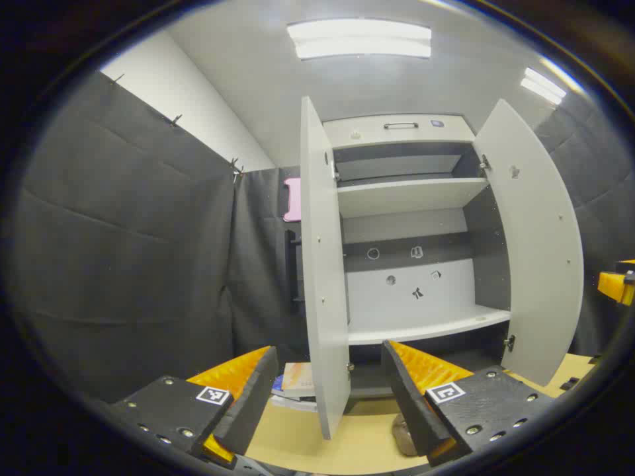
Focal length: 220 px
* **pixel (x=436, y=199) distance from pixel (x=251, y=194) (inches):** 46.8
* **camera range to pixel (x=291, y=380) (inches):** 24.6
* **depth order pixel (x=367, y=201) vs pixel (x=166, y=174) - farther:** pixel (x=166, y=174)
